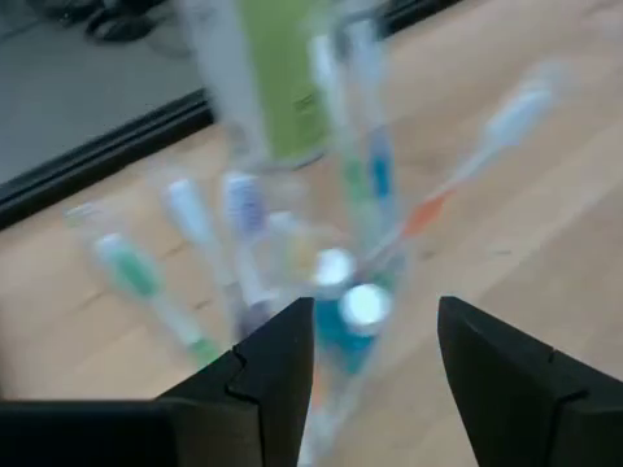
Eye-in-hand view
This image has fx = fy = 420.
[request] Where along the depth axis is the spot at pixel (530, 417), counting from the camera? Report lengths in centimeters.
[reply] 6.3 centimeters.
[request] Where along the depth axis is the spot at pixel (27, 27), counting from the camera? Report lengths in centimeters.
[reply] 221.9 centimeters.
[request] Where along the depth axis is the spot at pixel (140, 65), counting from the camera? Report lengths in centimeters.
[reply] 196.6 centimeters.
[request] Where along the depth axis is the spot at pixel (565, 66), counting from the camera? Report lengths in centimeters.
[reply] 43.8 centimeters.
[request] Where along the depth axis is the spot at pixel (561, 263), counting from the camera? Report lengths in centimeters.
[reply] 31.9 centimeters.
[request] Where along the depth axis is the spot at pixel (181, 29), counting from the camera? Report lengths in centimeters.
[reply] 208.7 centimeters.
